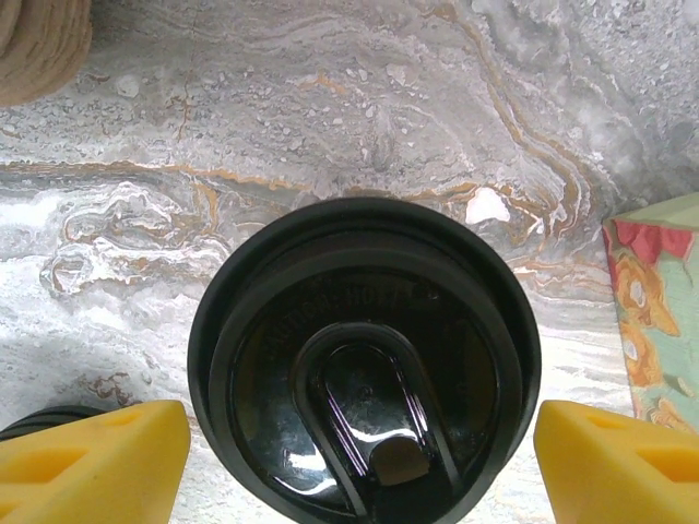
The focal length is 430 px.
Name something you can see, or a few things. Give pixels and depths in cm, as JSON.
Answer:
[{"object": "glossy round black plastic lid", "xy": [364, 404], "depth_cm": 10.3}]

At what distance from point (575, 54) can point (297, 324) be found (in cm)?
18.6

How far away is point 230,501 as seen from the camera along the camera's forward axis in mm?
240

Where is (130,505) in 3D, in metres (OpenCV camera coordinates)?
(-0.038, 0.041, 0.072)

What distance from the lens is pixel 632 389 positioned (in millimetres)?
224

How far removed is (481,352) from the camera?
3.91 inches

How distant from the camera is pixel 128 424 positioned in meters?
0.077

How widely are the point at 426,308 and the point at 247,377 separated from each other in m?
0.046

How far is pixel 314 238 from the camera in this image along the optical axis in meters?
0.103

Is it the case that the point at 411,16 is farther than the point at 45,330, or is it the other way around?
the point at 45,330

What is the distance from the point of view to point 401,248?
96 millimetres

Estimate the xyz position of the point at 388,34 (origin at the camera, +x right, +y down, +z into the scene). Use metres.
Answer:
(0.015, -0.104, 0.195)

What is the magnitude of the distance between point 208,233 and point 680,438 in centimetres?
19.5

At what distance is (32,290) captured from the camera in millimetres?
218

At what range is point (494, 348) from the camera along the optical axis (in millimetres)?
98

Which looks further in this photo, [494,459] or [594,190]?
[594,190]

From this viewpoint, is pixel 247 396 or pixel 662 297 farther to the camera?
pixel 662 297

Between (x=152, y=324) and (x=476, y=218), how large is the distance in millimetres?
173
